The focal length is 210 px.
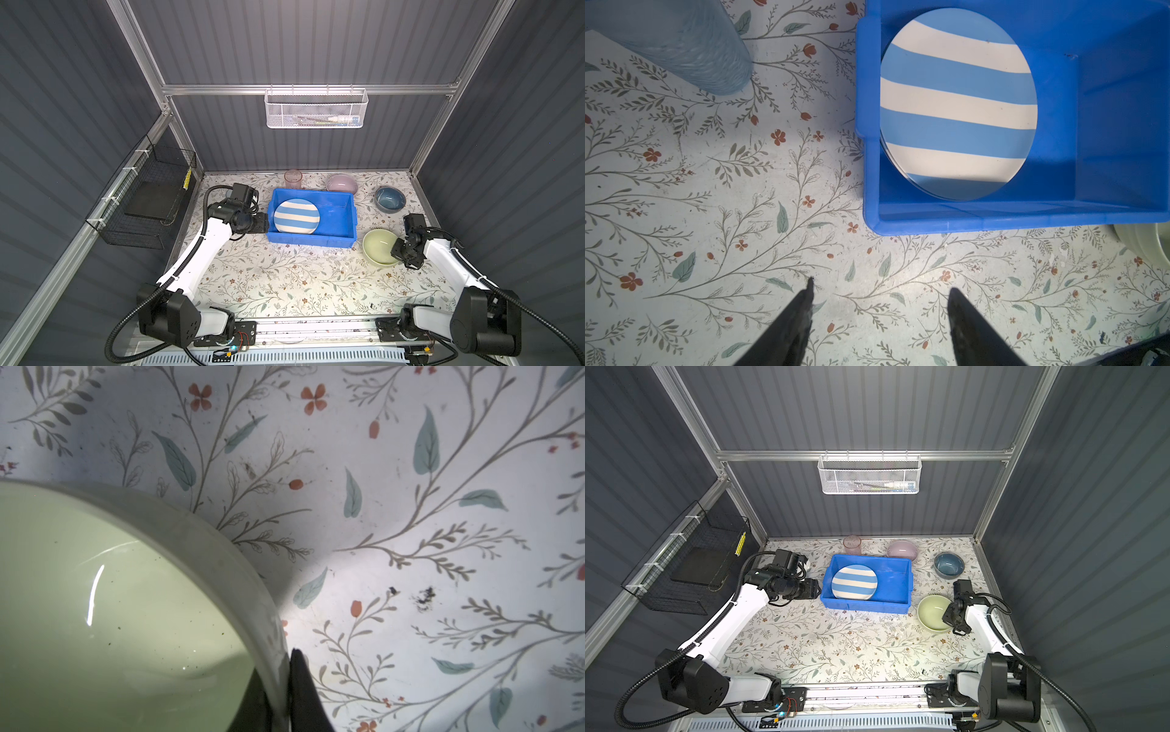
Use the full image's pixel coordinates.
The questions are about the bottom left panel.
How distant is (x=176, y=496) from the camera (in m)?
0.126

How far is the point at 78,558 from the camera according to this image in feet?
0.370

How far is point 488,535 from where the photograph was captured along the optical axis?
12.0 cm

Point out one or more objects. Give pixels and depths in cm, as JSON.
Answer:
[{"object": "pale green bowl", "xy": [111, 619], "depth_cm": 12.8}]

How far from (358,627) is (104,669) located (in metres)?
0.165

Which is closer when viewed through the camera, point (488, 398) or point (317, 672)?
point (488, 398)

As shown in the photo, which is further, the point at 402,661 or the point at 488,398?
the point at 402,661

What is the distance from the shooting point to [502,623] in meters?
0.131

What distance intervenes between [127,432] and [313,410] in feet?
0.354

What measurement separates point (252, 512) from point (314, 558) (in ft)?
0.153

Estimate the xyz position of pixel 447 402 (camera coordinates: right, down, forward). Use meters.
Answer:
(0.087, -0.069, 0.106)

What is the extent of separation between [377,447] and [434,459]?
32 mm

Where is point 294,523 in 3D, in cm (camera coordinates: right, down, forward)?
(0.8, -1.2, 12.6)

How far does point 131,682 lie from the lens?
0.431 ft

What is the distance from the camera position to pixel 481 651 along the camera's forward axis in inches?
5.39

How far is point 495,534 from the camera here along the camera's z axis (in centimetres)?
12.0

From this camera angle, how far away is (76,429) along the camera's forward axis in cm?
12.1
